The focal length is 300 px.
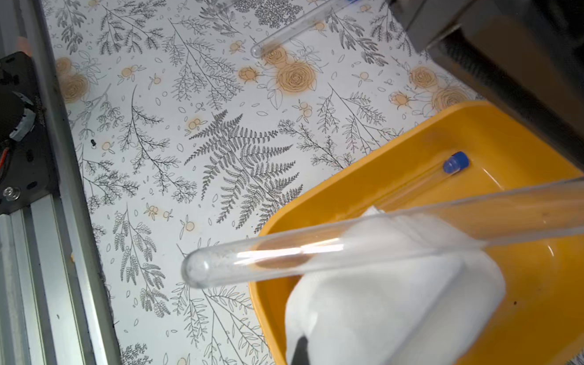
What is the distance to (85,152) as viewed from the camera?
33.6 cm

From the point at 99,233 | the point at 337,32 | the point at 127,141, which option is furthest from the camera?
the point at 337,32

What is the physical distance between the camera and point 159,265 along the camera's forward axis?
0.28m

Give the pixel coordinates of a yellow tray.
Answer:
[550,305]

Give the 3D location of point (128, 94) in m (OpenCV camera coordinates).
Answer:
(-0.187, -0.095, 0.359)

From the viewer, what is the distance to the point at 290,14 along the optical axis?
377 millimetres

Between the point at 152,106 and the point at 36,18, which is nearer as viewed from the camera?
the point at 152,106

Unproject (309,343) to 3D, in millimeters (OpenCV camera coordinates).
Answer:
(5, 40, 79)

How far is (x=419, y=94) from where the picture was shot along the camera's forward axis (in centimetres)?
31.2

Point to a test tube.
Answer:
(243, 258)

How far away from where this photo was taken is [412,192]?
0.27 meters

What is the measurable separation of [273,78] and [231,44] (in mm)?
75

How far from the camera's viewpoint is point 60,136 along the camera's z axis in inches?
13.77

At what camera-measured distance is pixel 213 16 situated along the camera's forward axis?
0.39 metres

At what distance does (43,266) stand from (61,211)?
51 millimetres

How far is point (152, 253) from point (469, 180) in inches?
11.84

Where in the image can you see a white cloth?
(380, 305)

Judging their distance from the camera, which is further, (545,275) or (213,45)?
(213,45)

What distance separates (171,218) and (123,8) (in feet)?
0.97

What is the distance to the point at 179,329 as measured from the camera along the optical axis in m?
0.26
